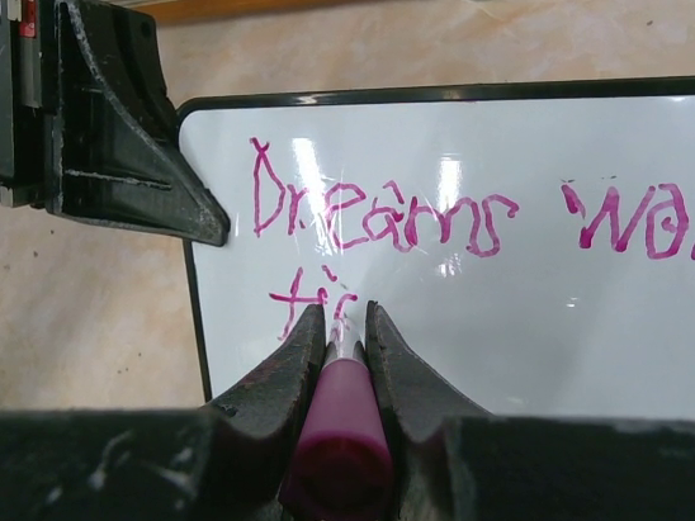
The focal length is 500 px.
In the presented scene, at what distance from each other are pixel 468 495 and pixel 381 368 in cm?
6.5

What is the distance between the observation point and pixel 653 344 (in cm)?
16.6

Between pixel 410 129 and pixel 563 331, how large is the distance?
94mm

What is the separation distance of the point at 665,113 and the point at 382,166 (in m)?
0.10

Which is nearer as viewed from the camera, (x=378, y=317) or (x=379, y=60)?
(x=378, y=317)

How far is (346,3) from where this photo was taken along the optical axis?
43.9cm

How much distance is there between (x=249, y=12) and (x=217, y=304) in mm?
366

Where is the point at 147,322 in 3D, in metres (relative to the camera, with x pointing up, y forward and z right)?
(-0.051, 0.414, -0.164)

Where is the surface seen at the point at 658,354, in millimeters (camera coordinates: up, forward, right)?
(-32, 166, 106)

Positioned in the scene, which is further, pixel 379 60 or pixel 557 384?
pixel 379 60

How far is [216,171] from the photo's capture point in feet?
0.77

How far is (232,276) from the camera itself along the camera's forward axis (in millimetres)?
247

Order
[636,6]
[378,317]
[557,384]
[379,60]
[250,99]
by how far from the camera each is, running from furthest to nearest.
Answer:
[379,60] → [636,6] → [250,99] → [557,384] → [378,317]

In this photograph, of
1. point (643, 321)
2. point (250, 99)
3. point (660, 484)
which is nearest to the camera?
point (660, 484)

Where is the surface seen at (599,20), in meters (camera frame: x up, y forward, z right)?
(0.162, 0.324, 0.170)

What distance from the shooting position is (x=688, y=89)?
0.14 metres

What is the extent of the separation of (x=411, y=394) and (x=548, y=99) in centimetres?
12.2

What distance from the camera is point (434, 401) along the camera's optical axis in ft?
0.26

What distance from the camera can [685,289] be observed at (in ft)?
0.52

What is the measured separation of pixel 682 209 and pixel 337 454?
0.461 feet

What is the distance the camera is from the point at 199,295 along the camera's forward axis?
0.26m

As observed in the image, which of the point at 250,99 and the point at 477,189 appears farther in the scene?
the point at 250,99

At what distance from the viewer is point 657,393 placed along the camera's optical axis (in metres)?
0.17
